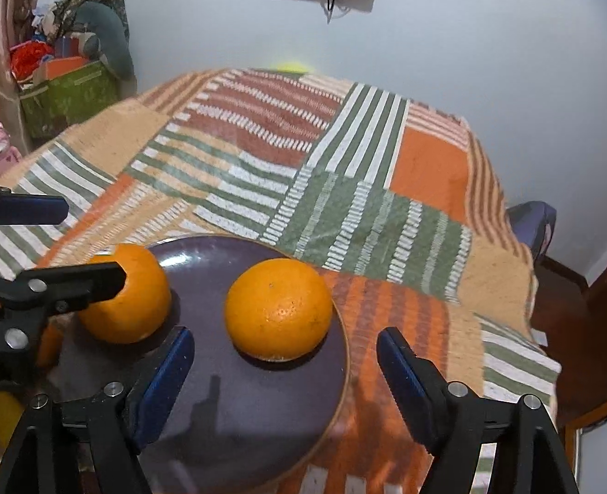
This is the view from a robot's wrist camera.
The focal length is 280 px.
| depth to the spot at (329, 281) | 9.2 in. |
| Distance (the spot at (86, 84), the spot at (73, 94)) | 3.7 in. |
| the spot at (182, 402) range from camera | 5.6 in. |
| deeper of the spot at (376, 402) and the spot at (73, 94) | The spot at (73, 94). |
